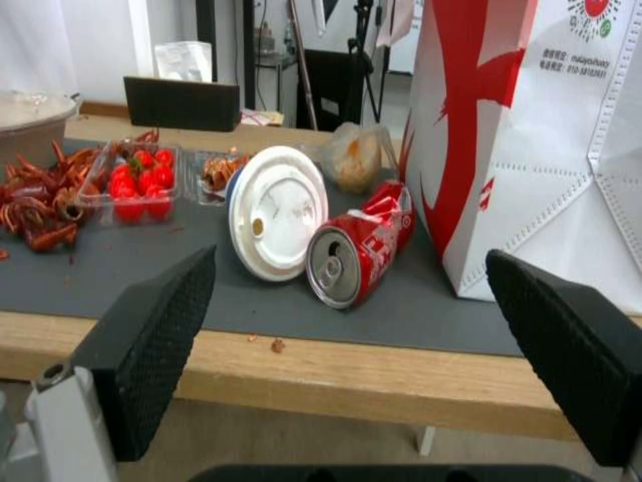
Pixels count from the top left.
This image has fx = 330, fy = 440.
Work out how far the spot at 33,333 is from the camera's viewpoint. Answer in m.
0.237 m
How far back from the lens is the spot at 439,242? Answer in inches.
13.8 in
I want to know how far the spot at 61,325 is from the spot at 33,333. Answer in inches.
0.6 in
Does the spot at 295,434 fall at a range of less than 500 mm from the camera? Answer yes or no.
No
